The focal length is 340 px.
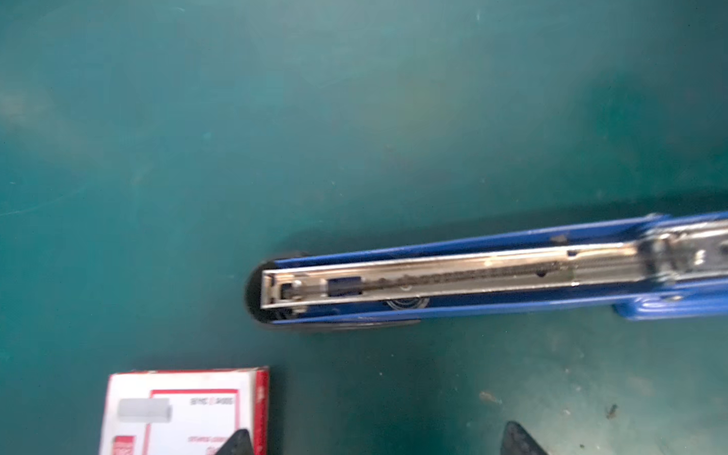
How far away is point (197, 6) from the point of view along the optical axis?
21.4 centimetres

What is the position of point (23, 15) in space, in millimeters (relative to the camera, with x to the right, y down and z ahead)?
(-236, -138, 249)

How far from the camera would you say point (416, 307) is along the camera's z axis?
0.434ft

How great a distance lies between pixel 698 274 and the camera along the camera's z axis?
10.3 cm

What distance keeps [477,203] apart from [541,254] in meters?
0.037

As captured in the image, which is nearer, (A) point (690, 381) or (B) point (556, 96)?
(A) point (690, 381)

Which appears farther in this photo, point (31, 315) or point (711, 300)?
point (31, 315)

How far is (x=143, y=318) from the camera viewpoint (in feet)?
0.548

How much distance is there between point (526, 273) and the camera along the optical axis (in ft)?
0.379

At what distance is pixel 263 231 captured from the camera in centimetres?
16.5

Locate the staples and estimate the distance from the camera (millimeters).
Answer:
(180,424), 138 millimeters

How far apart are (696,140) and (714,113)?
0.014 meters

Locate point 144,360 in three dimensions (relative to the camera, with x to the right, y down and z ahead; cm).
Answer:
(-10.2, 5.8, 16.1)

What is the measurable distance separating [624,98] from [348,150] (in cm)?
12.2

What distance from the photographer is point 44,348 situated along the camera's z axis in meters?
0.175

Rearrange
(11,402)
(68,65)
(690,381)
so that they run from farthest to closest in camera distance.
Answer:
1. (68,65)
2. (11,402)
3. (690,381)

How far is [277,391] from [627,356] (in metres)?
0.136

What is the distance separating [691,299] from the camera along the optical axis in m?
0.115
